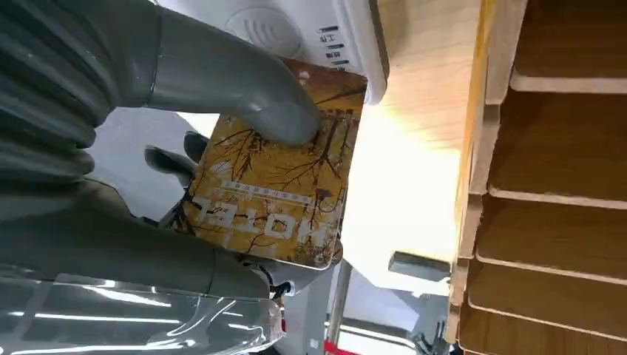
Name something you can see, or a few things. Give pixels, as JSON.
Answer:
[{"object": "card", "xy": [274, 188]}]

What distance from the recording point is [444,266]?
0.39 meters

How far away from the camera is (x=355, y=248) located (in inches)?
17.78

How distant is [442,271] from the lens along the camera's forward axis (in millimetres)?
390
